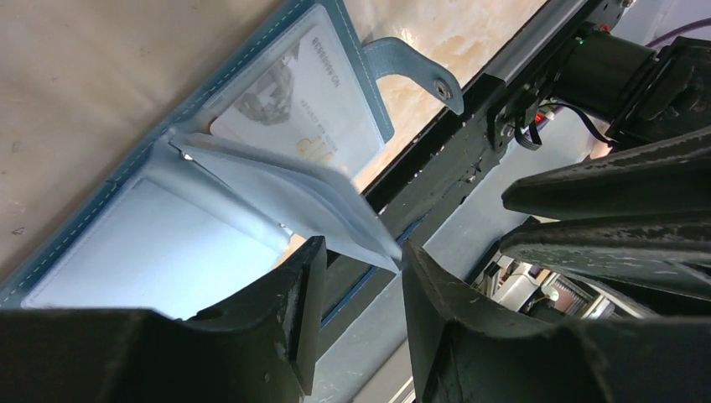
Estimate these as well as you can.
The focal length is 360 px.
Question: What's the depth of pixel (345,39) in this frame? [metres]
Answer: 0.145 m

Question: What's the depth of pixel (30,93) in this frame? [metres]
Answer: 0.091 m

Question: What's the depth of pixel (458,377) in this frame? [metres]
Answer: 0.060 m

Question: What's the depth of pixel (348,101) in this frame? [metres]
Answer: 0.161 m

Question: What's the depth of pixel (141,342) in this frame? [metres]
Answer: 0.034 m

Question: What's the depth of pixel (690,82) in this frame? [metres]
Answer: 0.246 m

